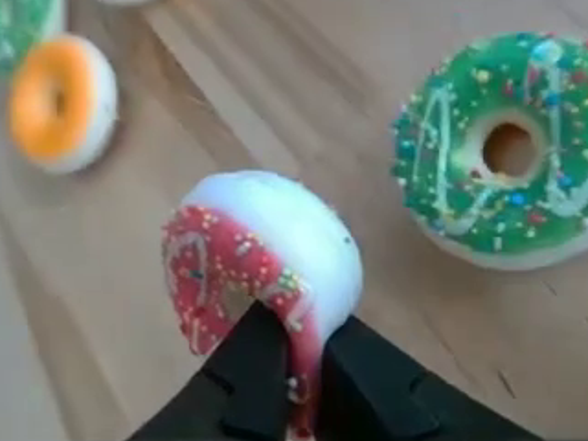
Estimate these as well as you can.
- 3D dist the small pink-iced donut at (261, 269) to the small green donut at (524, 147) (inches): 2.6
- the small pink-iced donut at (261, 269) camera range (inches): 3.8
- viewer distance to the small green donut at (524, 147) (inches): 5.1
